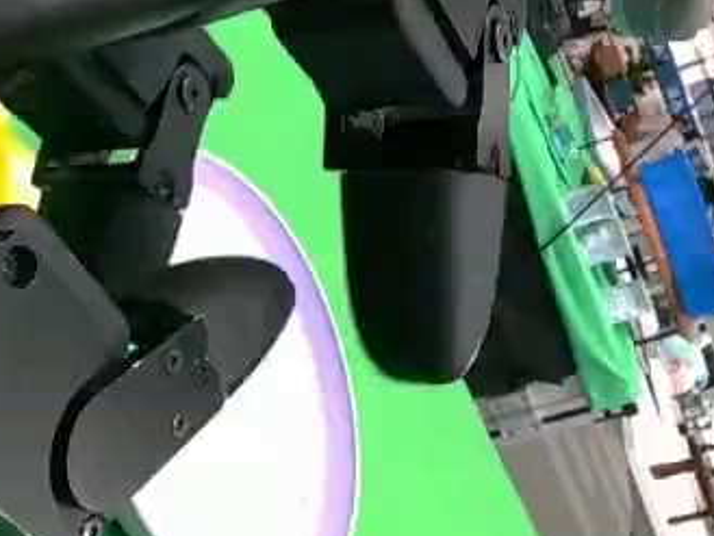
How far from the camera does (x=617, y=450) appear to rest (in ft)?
4.50

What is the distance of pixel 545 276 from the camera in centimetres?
112.9

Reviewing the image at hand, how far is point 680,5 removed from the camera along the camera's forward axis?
1620 mm

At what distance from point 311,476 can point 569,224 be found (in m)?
0.76

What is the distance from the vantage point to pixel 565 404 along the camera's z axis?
120.6cm

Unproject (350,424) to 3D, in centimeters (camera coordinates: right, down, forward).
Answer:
(-0.3, 7.8, 44.2)

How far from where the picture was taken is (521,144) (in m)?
1.09

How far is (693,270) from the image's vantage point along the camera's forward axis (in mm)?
1183

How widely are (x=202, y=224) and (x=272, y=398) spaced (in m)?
0.09

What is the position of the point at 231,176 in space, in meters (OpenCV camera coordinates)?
(-0.059, -0.044, 0.407)

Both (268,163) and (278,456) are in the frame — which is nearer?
(278,456)

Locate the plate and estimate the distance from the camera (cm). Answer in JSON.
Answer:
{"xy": [276, 513], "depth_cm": 38.7}

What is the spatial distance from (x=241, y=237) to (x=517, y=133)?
0.73 meters

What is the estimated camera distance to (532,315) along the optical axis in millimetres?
1155

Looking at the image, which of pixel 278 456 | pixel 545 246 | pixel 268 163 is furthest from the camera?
pixel 545 246

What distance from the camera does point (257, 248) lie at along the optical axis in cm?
43.3

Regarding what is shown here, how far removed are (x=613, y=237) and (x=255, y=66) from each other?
0.72 m
